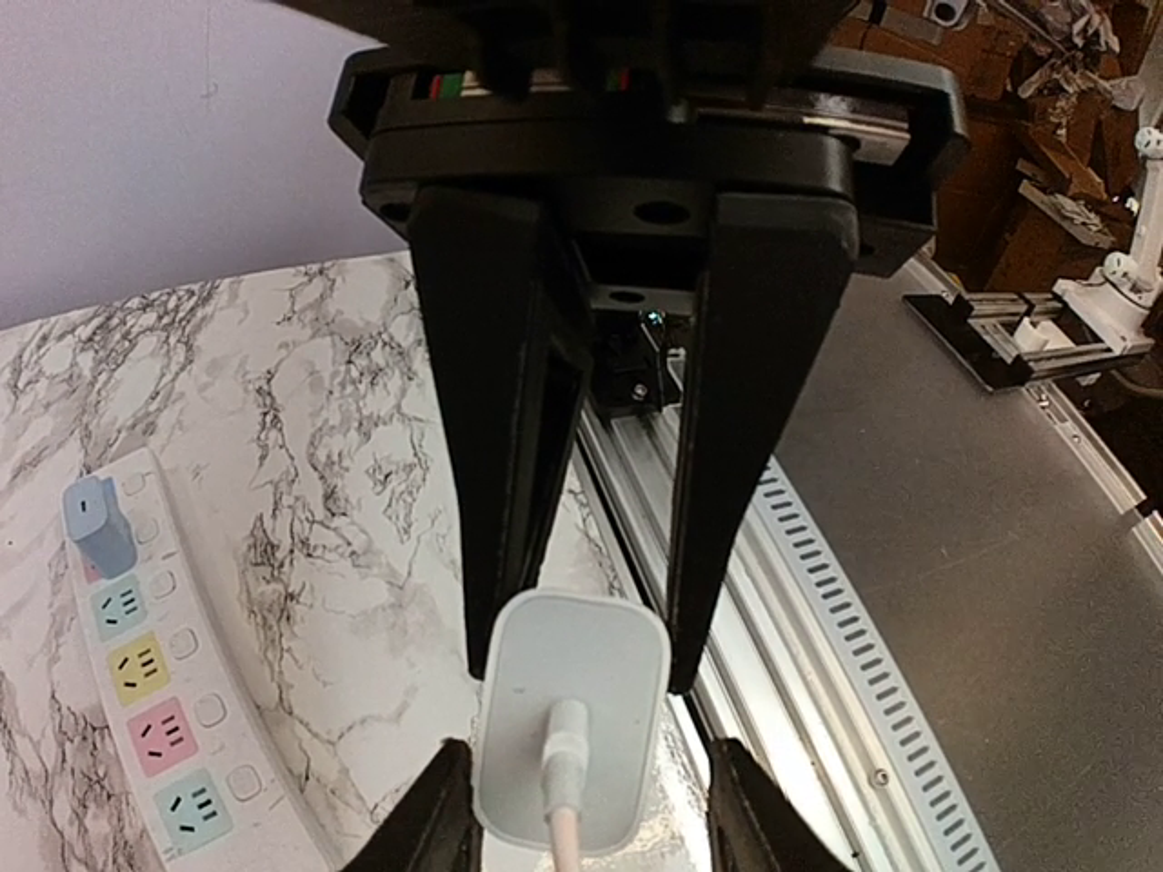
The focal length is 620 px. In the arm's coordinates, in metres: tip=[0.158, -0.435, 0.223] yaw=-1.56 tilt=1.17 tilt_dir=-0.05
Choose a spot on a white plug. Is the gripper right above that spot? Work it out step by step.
White plug: at (611, 663)
Where the gripper would land: (598, 768)
Offset right in the picture ≈ -0.001 m
Offset up in the picture ≈ 0.012 m
Picture right, in the arm's axes = (cos(yaw), sin(yaw)) = (cos(-1.56), sin(-1.56)) = (0.011, -1.000)
Picture up, in the arm's axes = (-sin(yaw), cos(yaw)) = (1.000, 0.011)
Move = offset right × picture right + offset up × picture up = -0.001 × (0.011, -1.000) + 0.012 × (1.000, 0.011) = (0.012, 0.001) m
Goal = tip + move = (0.158, -0.435) + (0.012, 0.001) = (0.170, -0.434) m
Length of the move = √(0.012² + 0.001²) = 0.012 m
Lined up (within 0.02 m)? 0.012 < 0.02, so yes
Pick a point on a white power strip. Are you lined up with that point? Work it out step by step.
White power strip: at (155, 727)
Where the gripper would land: (598, 768)
Offset right in the picture ≈ -0.197 m
Offset up in the picture ≈ 0.030 m
Picture right, in the arm's axes = (cos(yaw), sin(yaw)) = (cos(-1.56), sin(-1.56)) = (0.011, -1.000)
Picture up, in the arm's axes = (-sin(yaw), cos(yaw)) = (1.000, 0.011)
Move = offset right × picture right + offset up × picture up = -0.197 × (0.011, -1.000) + 0.030 × (1.000, 0.011) = (0.028, 0.197) m
Goal = tip + move = (0.158, -0.435) + (0.028, 0.197) = (0.186, -0.238) m
Length of the move = √(0.028² + 0.197²) = 0.199 m
Lined up (within 0.02 m)? 0.199 ≥ 0.02, so no
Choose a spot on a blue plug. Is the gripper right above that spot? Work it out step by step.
Blue plug: at (95, 524)
Where the gripper would land: (598, 768)
Offset right in the picture ≈ -0.250 m
Offset up in the picture ≈ 0.118 m
Picture right, in the arm's axes = (cos(yaw), sin(yaw)) = (cos(-1.56), sin(-1.56)) = (0.011, -1.000)
Picture up, in the arm's axes = (-sin(yaw), cos(yaw)) = (1.000, 0.011)
Move = offset right × picture right + offset up × picture up = -0.250 × (0.011, -1.000) + 0.118 × (1.000, 0.011) = (0.115, 0.251) m
Goal = tip + move = (0.158, -0.435) + (0.115, 0.251) = (0.273, -0.184) m
Length of the move = √(0.115² + 0.251²) = 0.276 m
Lined up (within 0.02 m)? 0.276 ≥ 0.02, so no
